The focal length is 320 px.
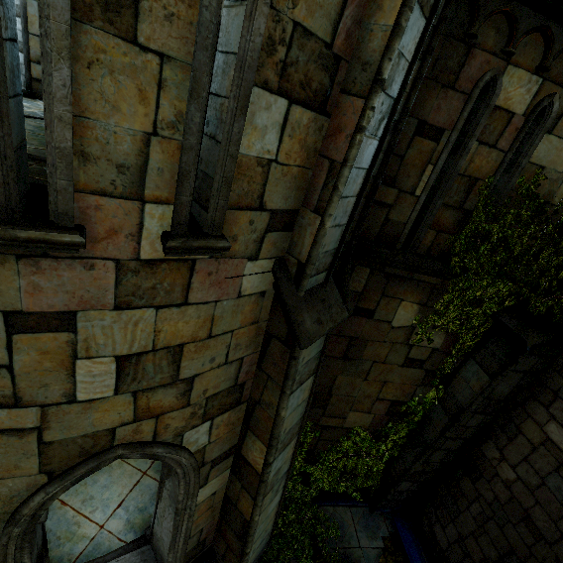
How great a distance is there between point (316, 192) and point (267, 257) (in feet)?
2.59

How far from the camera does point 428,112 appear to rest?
420cm

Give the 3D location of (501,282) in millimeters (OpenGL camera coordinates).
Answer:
(3712, -33, -5376)

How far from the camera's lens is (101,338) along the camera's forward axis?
2.52m

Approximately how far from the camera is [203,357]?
3239 millimetres

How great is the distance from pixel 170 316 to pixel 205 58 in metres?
1.91

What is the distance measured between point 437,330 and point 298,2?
5.50 m

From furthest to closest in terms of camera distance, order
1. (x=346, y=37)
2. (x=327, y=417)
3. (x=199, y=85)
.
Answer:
(x=327, y=417)
(x=346, y=37)
(x=199, y=85)

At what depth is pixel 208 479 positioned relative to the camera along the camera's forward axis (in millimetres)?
4477

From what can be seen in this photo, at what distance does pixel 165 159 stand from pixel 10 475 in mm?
3048

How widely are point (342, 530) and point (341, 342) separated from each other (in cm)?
434

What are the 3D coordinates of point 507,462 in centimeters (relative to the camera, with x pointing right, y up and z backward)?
(401, -321, -558)

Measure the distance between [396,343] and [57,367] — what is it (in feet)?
17.2

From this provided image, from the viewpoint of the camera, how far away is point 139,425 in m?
3.14

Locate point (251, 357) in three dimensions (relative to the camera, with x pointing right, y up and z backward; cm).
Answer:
(-37, -93, -386)

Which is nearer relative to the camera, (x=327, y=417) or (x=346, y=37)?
(x=346, y=37)

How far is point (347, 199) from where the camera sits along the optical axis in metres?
3.20

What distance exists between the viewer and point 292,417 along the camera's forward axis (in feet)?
14.0

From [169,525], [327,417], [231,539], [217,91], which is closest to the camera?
[217,91]

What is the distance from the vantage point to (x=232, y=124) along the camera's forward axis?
2.20 metres

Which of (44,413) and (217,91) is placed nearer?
(217,91)

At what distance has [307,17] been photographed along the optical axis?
7.18 feet

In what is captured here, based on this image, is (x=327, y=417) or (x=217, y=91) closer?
(x=217, y=91)
